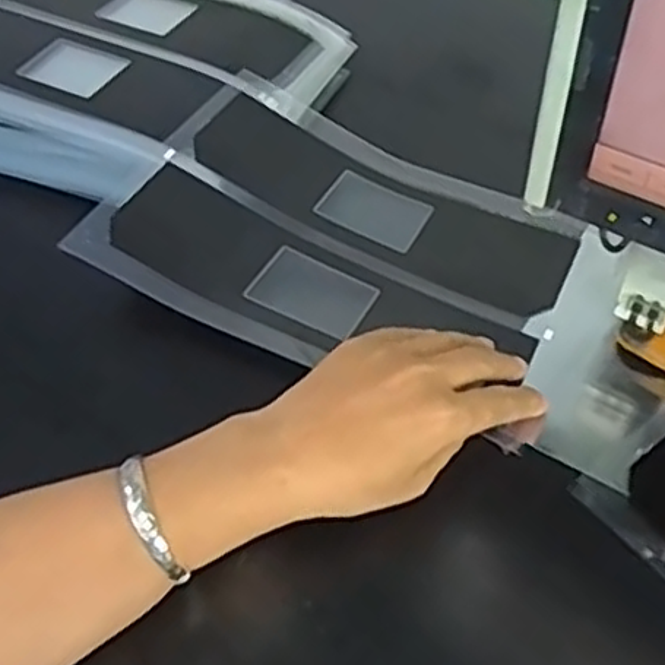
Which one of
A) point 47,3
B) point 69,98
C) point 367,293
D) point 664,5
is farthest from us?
point 47,3

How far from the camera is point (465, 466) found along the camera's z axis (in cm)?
52.8

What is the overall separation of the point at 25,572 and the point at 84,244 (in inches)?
8.16

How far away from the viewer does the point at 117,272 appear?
0.527 metres

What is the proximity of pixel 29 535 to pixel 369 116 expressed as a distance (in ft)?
2.639

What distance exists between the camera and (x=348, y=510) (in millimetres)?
443

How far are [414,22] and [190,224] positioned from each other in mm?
591

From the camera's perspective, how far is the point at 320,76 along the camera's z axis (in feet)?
2.216

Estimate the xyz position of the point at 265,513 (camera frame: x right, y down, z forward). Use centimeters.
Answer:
(-3.1, 8.0, 42.9)

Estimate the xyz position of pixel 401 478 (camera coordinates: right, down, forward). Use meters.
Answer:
(0.033, 0.067, 0.446)

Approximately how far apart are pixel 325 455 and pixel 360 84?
74.2 centimetres

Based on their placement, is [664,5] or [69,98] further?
[69,98]

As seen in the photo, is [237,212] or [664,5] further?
[237,212]

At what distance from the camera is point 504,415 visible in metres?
0.469

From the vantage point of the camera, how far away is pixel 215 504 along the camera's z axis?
16.48 inches

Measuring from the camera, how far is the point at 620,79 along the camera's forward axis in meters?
0.351

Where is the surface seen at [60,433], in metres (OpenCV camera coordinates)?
(-0.151, 0.053, 0.518)

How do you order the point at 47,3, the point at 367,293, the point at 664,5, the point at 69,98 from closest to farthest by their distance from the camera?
1. the point at 664,5
2. the point at 367,293
3. the point at 69,98
4. the point at 47,3

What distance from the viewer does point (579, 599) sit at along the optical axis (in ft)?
1.517

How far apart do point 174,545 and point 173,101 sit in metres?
0.336

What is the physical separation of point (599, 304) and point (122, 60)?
1.228 ft

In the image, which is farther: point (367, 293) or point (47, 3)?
point (47, 3)

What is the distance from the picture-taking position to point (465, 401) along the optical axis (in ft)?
1.483
